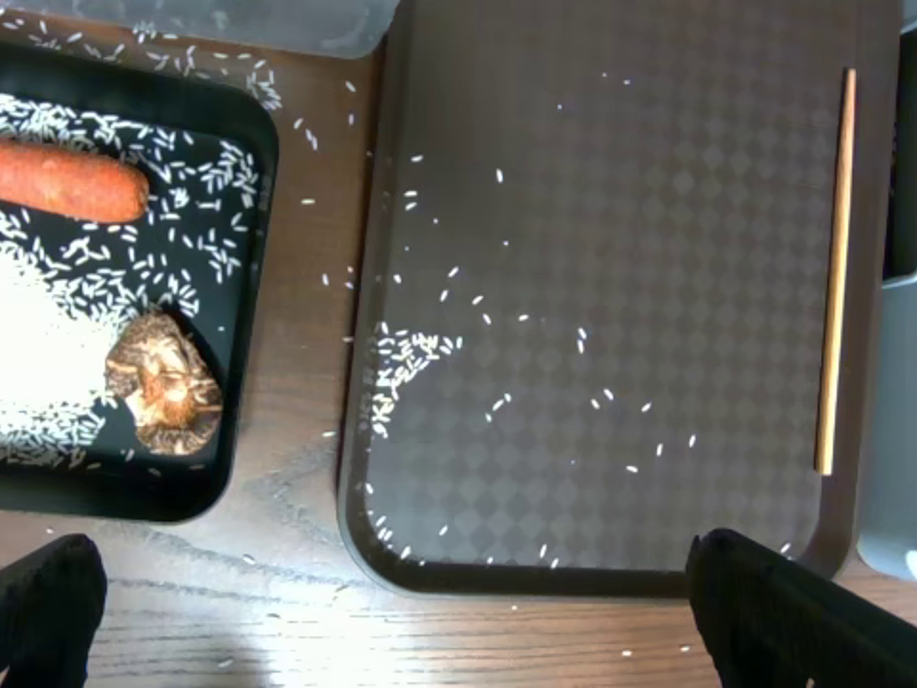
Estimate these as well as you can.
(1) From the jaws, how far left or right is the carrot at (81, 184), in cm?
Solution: left 13.4 centimetres
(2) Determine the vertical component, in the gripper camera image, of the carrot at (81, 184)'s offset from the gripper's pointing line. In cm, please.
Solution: up 1.8 centimetres
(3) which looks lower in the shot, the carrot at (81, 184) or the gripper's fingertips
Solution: the gripper's fingertips
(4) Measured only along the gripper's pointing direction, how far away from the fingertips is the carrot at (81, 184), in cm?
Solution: around 19.3 centimetres
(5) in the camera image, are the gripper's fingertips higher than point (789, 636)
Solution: yes
